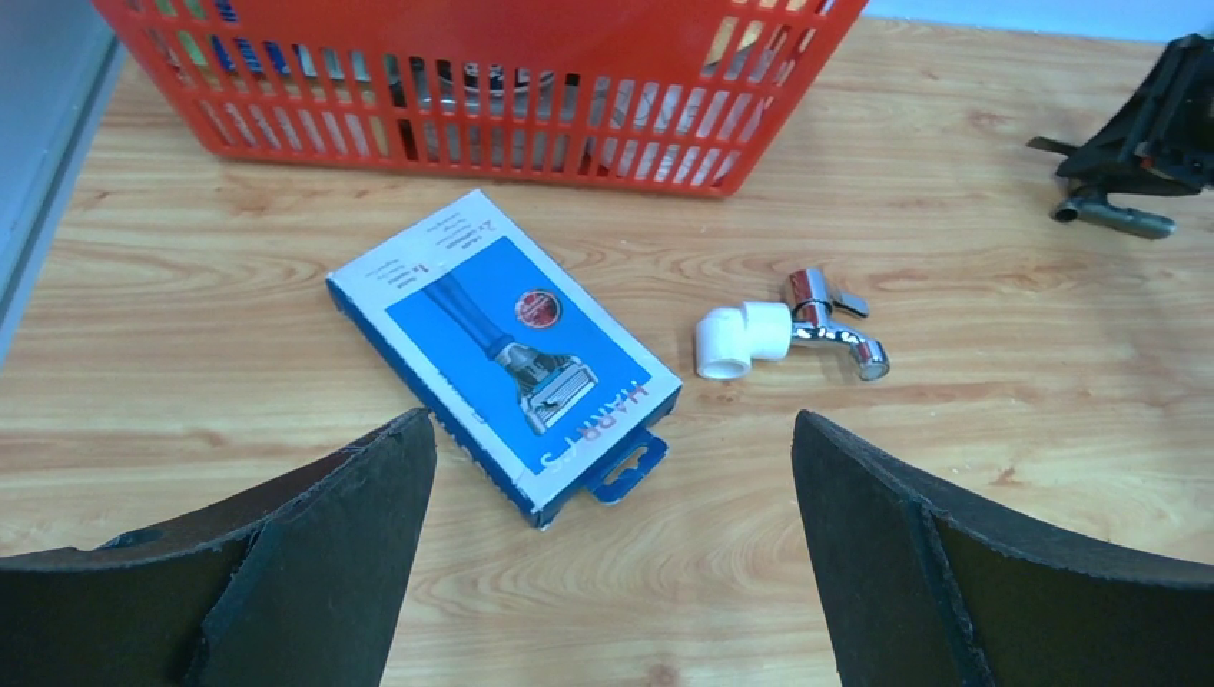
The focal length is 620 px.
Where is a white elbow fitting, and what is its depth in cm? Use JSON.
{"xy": [743, 335], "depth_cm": 38.5}
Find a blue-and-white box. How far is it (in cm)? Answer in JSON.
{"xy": [541, 385], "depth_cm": 34.9}
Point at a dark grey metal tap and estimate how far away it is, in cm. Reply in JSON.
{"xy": [815, 296], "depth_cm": 41.4}
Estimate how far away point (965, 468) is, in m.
0.401
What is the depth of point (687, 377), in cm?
40.1
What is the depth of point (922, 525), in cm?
8.8
